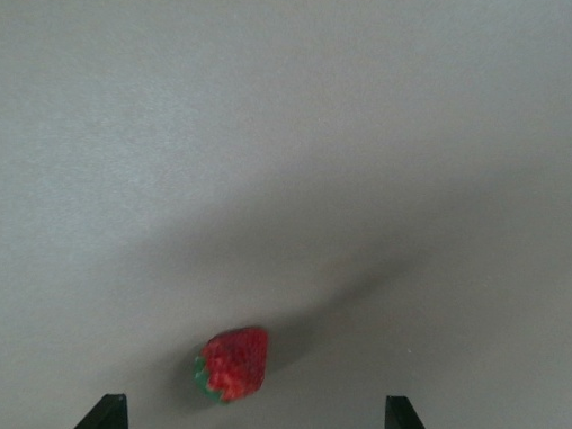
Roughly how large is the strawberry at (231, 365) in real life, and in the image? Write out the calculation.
Real size ≈ 3.1 cm
Endpoints: (231, 331), (231, 401)
Size in pixels = 401 - 331 = 70 px
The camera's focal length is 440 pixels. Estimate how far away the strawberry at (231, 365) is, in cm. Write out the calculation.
Distance = focal length · real size / size in pixels = 440 · 3.1 / 70 = 19.5 cm
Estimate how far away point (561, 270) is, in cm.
24.0
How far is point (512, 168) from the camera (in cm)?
22.9
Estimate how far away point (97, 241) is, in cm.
20.4
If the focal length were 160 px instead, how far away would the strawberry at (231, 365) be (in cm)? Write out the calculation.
Distance = focal length · real size / size in pixels = 160 · 3.1 / 70 = 7.1 cm
